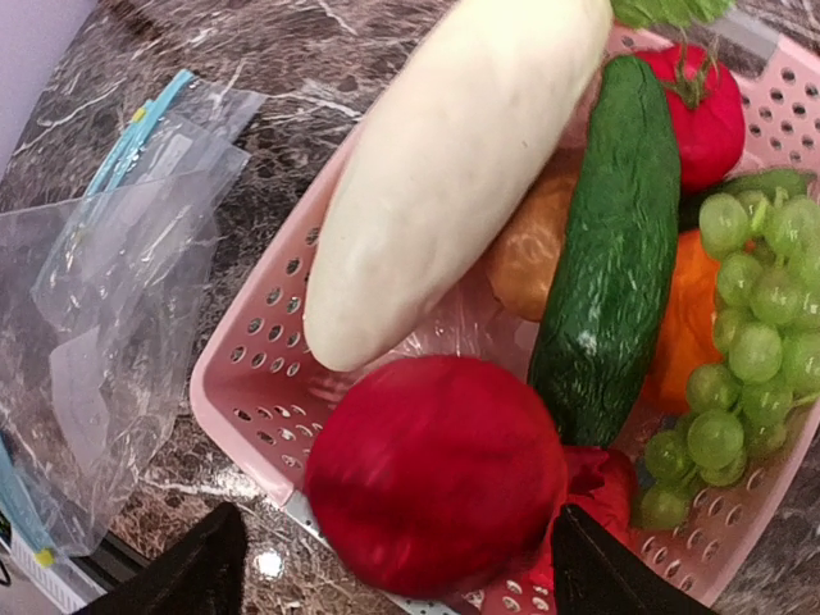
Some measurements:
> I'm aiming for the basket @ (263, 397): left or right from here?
Left
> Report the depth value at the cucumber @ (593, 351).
129 mm
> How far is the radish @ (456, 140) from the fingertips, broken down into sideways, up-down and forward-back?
18 mm to the right, 78 mm up, 83 mm forward
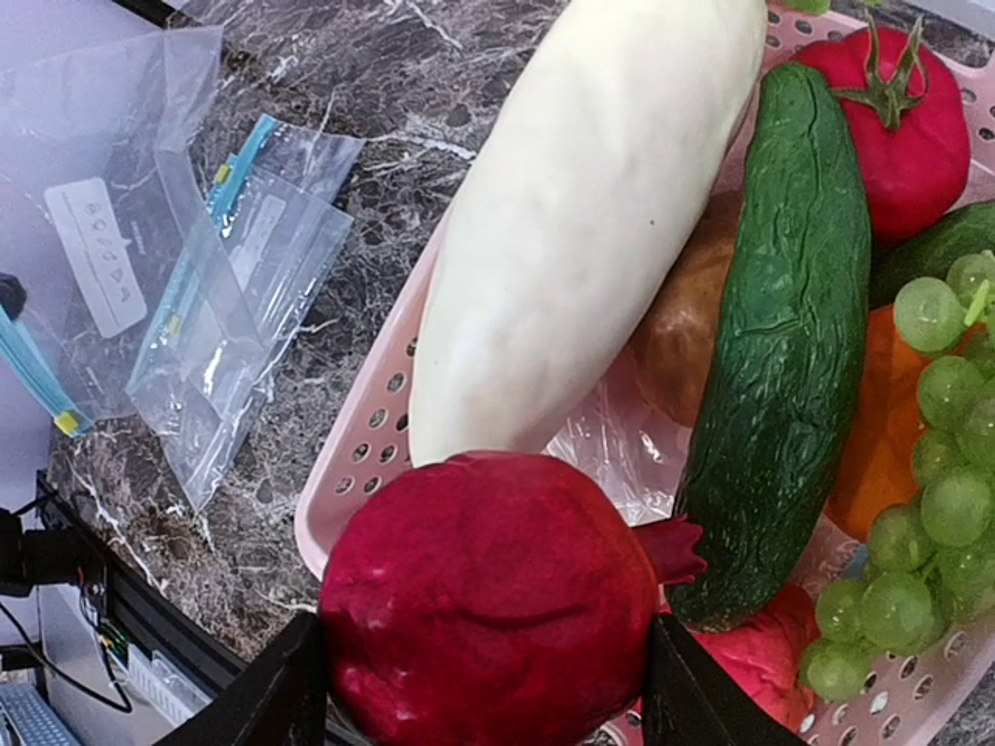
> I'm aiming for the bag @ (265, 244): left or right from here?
Left
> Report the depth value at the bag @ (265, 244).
340 mm
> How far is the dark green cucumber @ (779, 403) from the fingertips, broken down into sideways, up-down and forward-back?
72 mm to the right, 31 mm up, 40 mm forward
